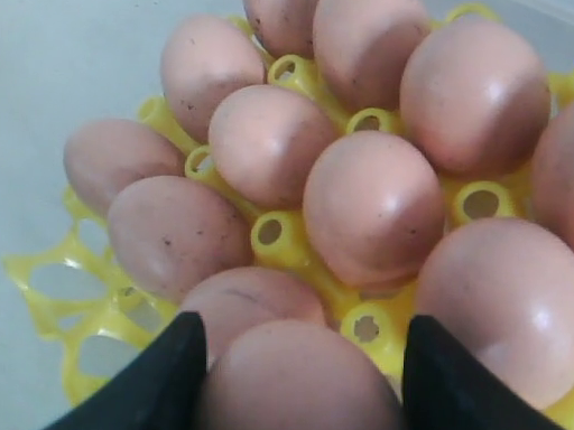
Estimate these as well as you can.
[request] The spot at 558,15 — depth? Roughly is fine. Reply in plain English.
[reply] The estimated depth of the spot at 558,15 from the camera is 16cm.
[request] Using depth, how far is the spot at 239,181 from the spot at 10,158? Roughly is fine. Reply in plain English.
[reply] The Euclidean distance from the spot at 239,181 to the spot at 10,158 measures 25cm.
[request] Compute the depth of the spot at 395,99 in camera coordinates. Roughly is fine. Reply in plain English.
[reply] The estimated depth of the spot at 395,99 from the camera is 19cm.
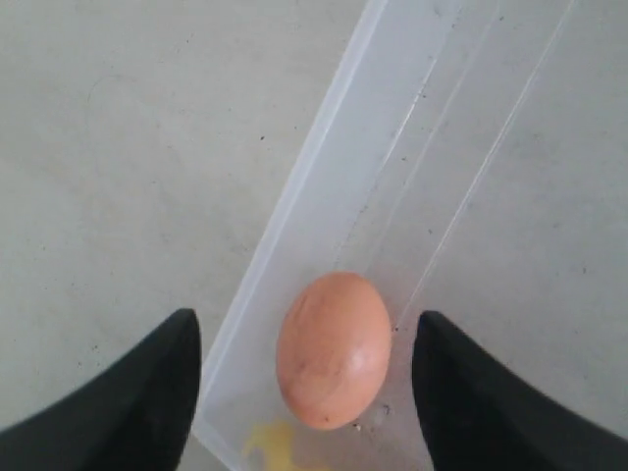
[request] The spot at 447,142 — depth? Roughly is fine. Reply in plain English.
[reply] The estimated depth of the spot at 447,142 from the camera is 20cm.
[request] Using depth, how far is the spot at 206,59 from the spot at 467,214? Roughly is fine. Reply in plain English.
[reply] The Euclidean distance from the spot at 206,59 to the spot at 467,214 measures 16cm.
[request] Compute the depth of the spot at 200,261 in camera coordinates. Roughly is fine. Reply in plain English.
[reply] The estimated depth of the spot at 200,261 from the camera is 25cm.
